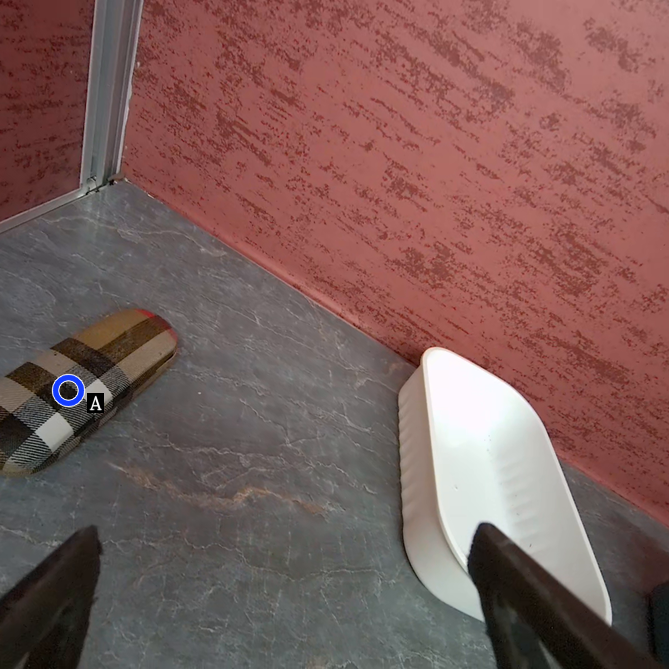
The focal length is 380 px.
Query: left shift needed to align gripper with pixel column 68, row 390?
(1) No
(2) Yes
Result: 2
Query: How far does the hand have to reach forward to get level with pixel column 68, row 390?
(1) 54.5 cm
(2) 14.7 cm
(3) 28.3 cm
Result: 2
